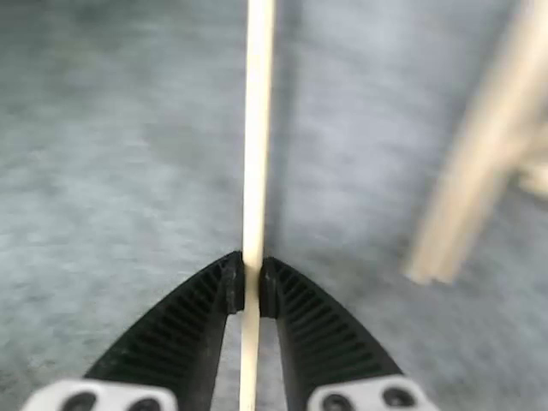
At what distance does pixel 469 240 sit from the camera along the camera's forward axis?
0.426 feet

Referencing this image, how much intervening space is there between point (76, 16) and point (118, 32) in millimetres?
11

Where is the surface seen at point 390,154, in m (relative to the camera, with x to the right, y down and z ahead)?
(0.037, -0.014, 0.119)

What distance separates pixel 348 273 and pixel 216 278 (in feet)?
0.157

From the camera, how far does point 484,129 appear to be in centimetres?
11.5

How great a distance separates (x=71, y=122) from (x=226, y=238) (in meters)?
0.058

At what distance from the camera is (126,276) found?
13.2 cm

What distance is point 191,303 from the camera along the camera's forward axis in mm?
102

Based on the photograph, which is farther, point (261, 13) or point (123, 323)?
point (123, 323)

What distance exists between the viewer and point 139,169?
0.119m

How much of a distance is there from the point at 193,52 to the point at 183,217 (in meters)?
0.050

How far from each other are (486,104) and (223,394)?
0.448ft

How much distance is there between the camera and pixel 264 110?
0.108 meters

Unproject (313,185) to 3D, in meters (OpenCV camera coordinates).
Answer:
(0.014, -0.005, 0.122)

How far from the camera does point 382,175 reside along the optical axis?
0.122 metres

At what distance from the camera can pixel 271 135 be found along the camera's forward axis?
0.117 meters

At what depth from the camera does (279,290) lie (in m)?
0.111

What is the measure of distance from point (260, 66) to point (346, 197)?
4.8 cm

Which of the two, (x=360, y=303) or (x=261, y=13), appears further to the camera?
(x=360, y=303)

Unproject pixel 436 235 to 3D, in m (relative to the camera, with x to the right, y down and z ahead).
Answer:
(0.055, 0.011, 0.129)
